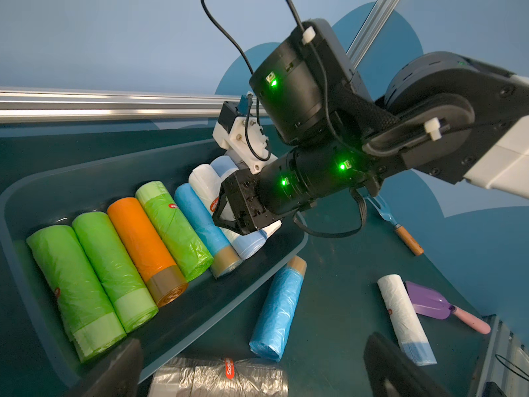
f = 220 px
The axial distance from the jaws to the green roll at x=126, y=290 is 0.12 m.
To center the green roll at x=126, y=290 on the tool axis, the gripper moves 0.14 m to the left and 0.10 m down.
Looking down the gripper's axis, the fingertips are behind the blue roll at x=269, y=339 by 0.12 m.
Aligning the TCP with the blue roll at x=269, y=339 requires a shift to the right.
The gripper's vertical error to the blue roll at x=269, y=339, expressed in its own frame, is 0.17 m down.
